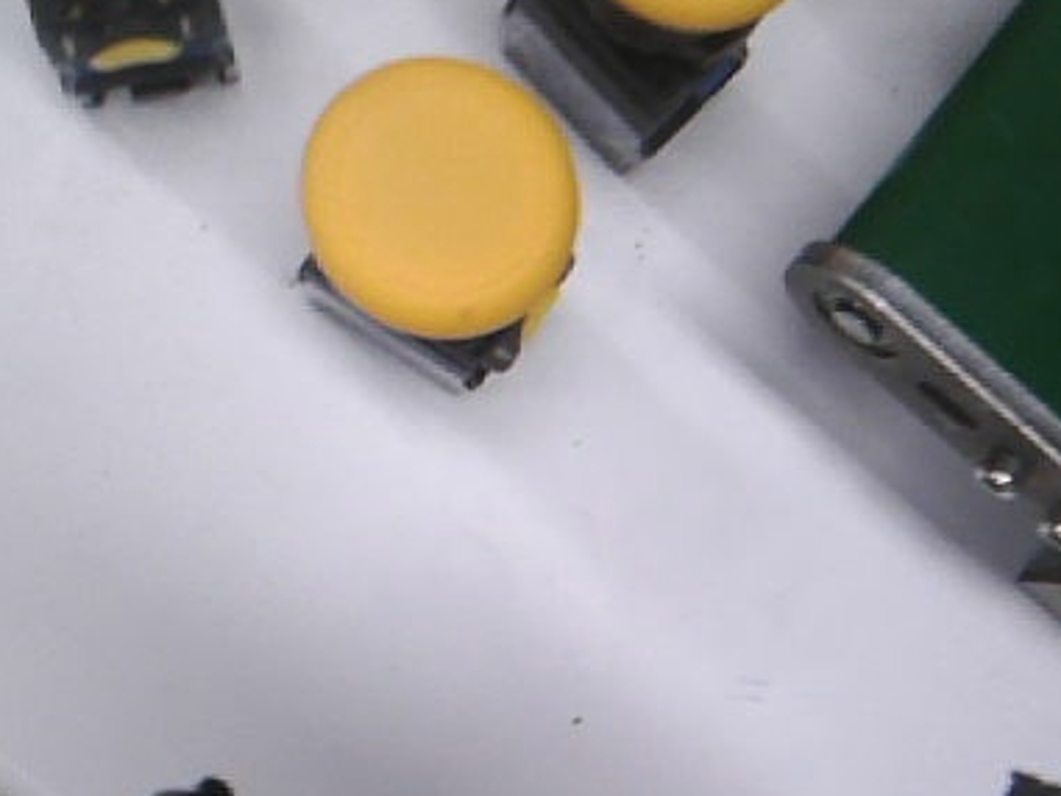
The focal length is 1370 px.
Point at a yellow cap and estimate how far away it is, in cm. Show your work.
Pixel: (441, 201)
Edge pixels: (441, 59), (441, 338)
Size in the image = 338 - 59 = 279 px
True size ~ 3.8 cm
Depth = focal length * true size / size in the image = 1370 * 3.8 / 279 = 18.7 cm
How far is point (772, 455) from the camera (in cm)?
27.5
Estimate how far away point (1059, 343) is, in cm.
20.9
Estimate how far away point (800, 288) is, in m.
0.218
